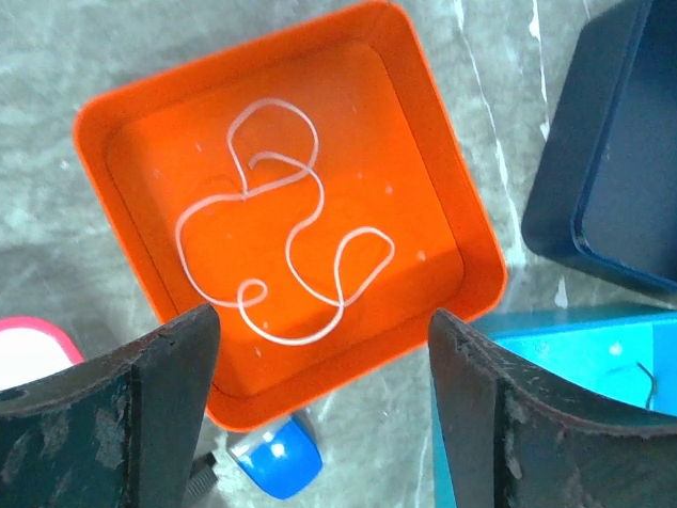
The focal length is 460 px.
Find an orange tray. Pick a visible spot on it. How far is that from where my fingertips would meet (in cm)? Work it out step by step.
Where the fingertips would meet: pixel (322, 313), depth: about 14.9 cm
Orange tray: pixel (472, 204), depth: about 26.5 cm
Forward = object depth - fingertip depth = 26.5 - 14.9 = 11.6 cm
Right of the fingertips: about 8.1 cm
Down from the fingertips: about -4.9 cm
Distance = sqrt(forward^2 + right^2 + down^2) = sqrt(11.6^2 + 8.1^2 + (-4.9)^2) = 15.0 cm
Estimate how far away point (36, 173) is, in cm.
26.4
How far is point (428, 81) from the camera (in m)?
0.251
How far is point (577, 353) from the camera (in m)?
0.341
